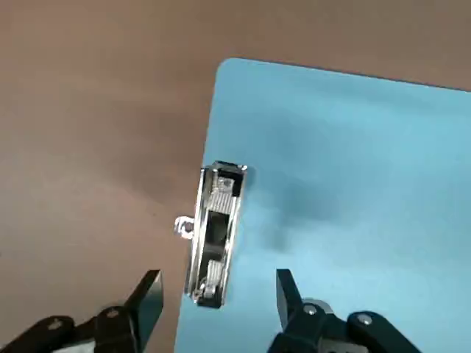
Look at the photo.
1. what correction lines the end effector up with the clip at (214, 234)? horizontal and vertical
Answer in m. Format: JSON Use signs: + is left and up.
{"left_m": 0.005, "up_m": 0.018}
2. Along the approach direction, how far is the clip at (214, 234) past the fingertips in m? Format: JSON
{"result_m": 0.021}
